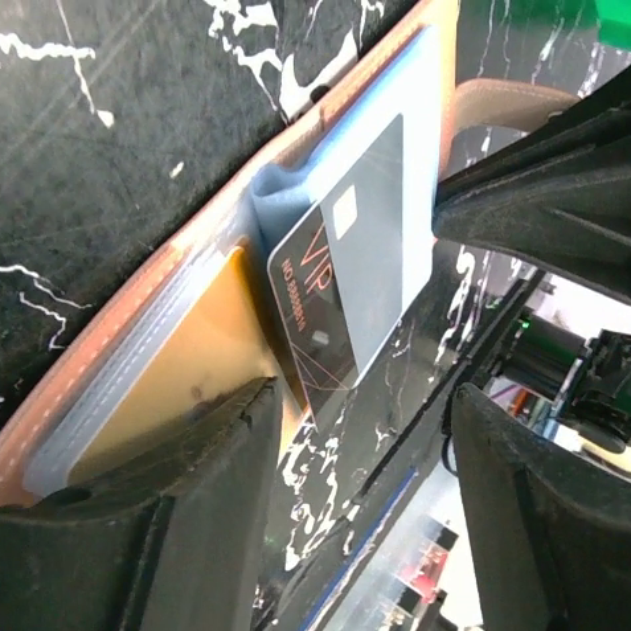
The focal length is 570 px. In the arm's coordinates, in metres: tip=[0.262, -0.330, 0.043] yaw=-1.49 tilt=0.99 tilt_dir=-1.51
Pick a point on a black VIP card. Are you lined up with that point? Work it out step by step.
Black VIP card: at (319, 312)
Spot straight below the gripper: (312, 362)
Gap right in the picture ≈ 0.005 m
Gap up in the picture ≈ 0.016 m
Picture right, in the arm's axes = (cos(yaw), sin(yaw)) = (cos(-1.49), sin(-1.49)) = (0.081, -0.997)
Picture up, in the arm's axes = (-sin(yaw), cos(yaw)) = (0.997, 0.081)
Move = gap right × picture right + gap up × picture up = 0.005 × (0.081, -0.997) + 0.016 × (0.997, 0.081) = (0.016, -0.004) m
New position = tip + move = (0.262, -0.330) + (0.016, -0.004) = (0.278, -0.334) m
Length of the move = √(0.016² + (-0.004)²) = 0.016 m
Lined up (within 0.02 m)? 0.016 < 0.02, so yes
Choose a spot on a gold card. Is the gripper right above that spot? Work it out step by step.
Gold card: at (184, 378)
Spot straight below the gripper: (312, 362)
Gap right in the picture ≈ -0.033 m
Gap up in the picture ≈ 0.029 m, ignoring height (the point only appears below the landing spot because of the viewpoint)
Picture right, in the arm's axes = (cos(yaw), sin(yaw)) = (cos(-1.49), sin(-1.49)) = (0.081, -0.997)
Picture up, in the arm's axes = (-sin(yaw), cos(yaw)) = (0.997, 0.081)
Move = gap right × picture right + gap up × picture up = -0.033 × (0.081, -0.997) + 0.029 × (0.997, 0.081) = (0.026, 0.035) m
New position = tip + move = (0.262, -0.330) + (0.026, 0.035) = (0.288, -0.295) m
Length of the move = √(0.026² + 0.035²) = 0.044 m
Lined up (within 0.02 m)? 0.044 ≥ 0.02, so no
